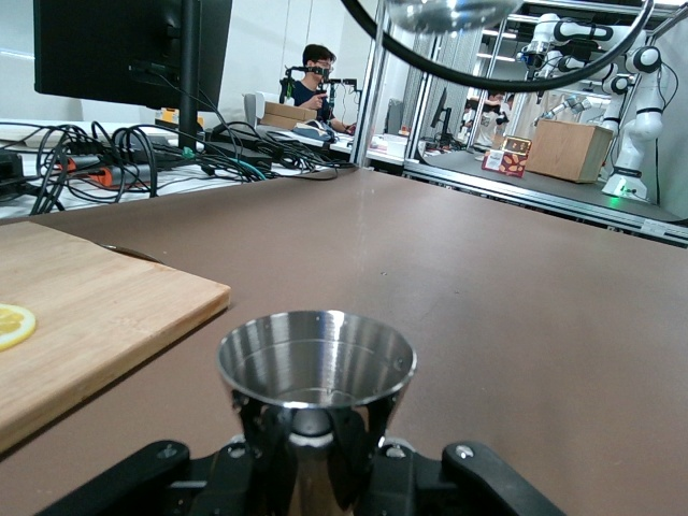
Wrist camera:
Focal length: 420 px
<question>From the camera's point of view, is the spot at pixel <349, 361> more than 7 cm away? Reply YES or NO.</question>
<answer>YES</answer>
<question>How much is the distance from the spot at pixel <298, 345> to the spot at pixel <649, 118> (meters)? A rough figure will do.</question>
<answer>approx 2.59 m</answer>
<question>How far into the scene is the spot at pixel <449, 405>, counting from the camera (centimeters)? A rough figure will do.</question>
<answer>That's 30 cm.</answer>
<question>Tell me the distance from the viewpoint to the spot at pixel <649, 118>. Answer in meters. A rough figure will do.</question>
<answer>I'd say 2.07 m.</answer>
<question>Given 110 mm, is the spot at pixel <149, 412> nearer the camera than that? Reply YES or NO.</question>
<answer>NO</answer>
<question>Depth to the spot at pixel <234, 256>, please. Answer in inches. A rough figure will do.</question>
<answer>Looks like 19 in.</answer>
